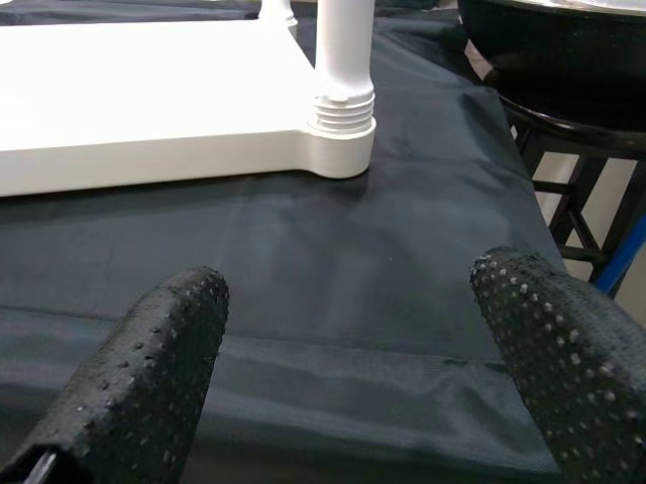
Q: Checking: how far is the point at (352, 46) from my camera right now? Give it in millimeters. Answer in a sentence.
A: From where the picture was taken, the point at (352, 46) is about 264 millimeters away.
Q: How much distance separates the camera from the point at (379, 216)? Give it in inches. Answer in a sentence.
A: Looking through the camera, the point at (379, 216) is about 11.4 inches away.
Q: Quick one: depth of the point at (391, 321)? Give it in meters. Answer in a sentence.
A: The point at (391, 321) has a depth from the camera of 0.226 meters.
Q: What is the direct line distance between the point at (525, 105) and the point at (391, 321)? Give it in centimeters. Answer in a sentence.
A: The vector from the point at (525, 105) to the point at (391, 321) has a length of 32.2 centimeters.
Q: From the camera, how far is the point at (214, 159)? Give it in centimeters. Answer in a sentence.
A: Measured from the camera, the point at (214, 159) is 29.8 centimeters away.
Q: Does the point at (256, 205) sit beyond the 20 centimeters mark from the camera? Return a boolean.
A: True
